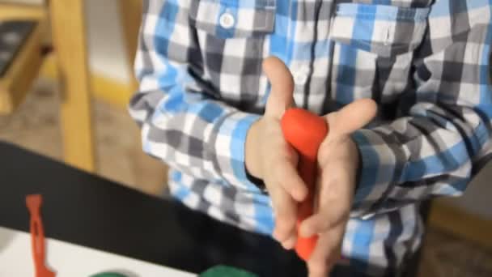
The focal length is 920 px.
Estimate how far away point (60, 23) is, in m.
1.029
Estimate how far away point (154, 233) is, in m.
0.735
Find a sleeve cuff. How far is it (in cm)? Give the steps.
Position in the image: (373, 172)
Edge pixels: (369, 217), (377, 133)
Span in pixels = √((377 − 369)² + (217 − 133)²) = 84 px
True span ≈ 6.5 cm
Distance = focal length × true span ÷ span in pixels = 920 × 6.5 ÷ 84 = 71.2 cm
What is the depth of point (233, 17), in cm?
79.5
